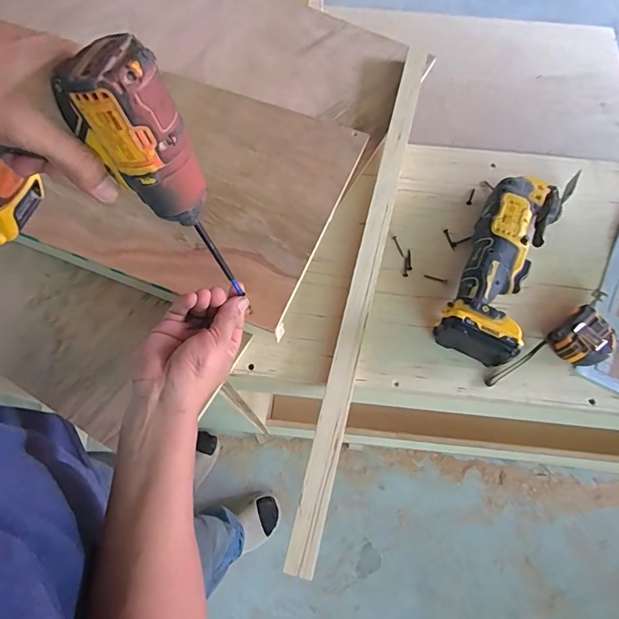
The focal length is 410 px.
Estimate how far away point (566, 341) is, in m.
0.478
